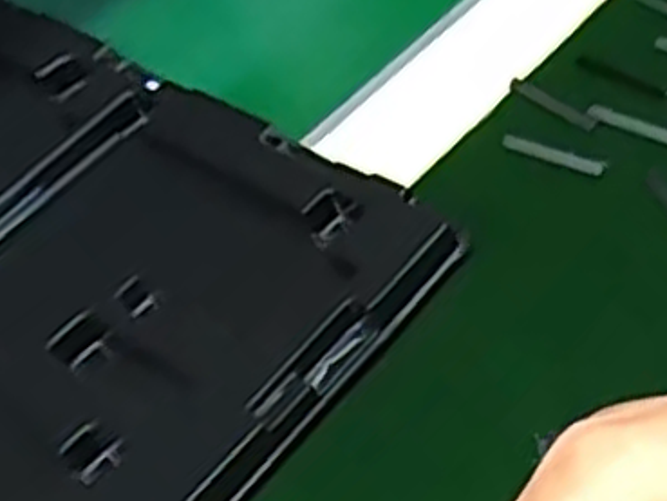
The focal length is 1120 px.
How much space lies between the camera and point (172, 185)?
1.250 ft

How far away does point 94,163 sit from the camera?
0.40 metres

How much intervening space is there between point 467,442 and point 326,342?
0.05m

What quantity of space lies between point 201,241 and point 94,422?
0.07 m

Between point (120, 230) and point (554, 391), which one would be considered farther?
point (120, 230)

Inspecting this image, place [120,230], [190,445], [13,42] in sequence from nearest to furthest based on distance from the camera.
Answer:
[190,445] → [120,230] → [13,42]

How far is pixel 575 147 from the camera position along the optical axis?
0.35 m

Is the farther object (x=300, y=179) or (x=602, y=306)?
(x=300, y=179)

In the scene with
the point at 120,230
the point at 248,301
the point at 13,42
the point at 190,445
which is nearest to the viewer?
the point at 190,445

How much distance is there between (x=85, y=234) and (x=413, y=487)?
14.5 centimetres

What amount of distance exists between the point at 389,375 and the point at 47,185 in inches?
5.67

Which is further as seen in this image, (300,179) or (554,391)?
(300,179)

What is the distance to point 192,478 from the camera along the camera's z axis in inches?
11.80

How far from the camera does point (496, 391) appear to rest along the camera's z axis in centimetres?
31.3

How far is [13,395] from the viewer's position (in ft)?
1.12

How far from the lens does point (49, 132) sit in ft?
1.35

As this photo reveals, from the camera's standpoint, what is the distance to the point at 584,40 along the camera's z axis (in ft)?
1.27

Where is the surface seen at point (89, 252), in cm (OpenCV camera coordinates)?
(-7.3, 0.1, 37.3)

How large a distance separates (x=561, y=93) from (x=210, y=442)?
16.3cm

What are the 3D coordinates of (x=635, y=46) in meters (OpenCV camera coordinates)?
(0.104, -0.072, 0.385)

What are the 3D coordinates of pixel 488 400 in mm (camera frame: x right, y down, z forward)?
(43, 42, 312)

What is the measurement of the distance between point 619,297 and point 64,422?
15.9cm

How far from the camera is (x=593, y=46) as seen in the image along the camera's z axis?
0.39 metres
